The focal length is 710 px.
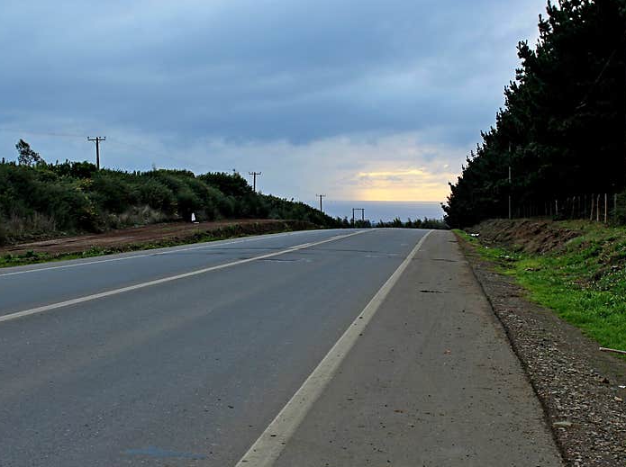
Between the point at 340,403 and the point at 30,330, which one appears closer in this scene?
the point at 340,403

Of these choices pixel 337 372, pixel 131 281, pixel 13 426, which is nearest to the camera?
pixel 13 426

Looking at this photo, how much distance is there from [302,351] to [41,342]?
286cm

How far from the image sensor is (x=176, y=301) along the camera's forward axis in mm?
11223

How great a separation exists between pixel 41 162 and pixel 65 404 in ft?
168

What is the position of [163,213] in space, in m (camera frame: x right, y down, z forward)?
(-9.97, -1.31, 47.72)

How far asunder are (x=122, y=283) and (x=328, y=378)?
771 cm

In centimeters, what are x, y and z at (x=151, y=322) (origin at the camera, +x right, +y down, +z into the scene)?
(-209, 116, 926)

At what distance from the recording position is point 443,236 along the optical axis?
43.0m

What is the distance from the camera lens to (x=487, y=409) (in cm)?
579

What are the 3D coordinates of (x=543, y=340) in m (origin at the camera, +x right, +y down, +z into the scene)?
(2.96, 1.38, 9.13)

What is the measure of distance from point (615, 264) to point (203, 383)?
12323mm

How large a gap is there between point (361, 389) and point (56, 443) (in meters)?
2.69

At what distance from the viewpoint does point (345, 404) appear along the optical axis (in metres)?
5.82

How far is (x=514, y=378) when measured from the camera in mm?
6889

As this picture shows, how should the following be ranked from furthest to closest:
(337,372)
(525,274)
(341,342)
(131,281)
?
(525,274), (131,281), (341,342), (337,372)

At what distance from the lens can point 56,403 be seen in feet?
18.2

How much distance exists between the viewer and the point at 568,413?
19.1 feet

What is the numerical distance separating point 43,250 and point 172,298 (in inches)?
574

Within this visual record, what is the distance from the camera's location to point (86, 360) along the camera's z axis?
704cm

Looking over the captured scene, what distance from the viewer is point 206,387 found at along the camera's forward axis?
20.3 feet

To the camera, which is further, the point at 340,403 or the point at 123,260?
the point at 123,260

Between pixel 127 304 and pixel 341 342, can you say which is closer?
pixel 341 342
